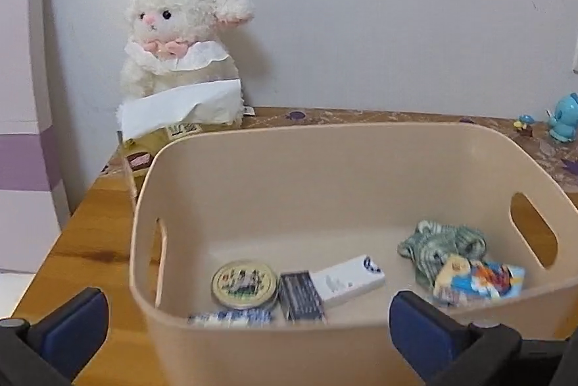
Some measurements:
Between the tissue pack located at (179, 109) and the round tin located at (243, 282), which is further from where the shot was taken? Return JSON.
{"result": "tissue pack"}
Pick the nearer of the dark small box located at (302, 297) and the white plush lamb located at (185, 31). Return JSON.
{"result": "dark small box"}
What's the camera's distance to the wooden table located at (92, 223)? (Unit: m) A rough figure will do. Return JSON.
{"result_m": 0.49}
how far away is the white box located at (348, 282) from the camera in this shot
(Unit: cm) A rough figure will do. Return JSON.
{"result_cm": 39}
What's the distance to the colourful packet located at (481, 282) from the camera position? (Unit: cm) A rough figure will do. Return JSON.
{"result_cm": 32}
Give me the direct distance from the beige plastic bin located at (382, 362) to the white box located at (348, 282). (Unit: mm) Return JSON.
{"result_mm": 139}
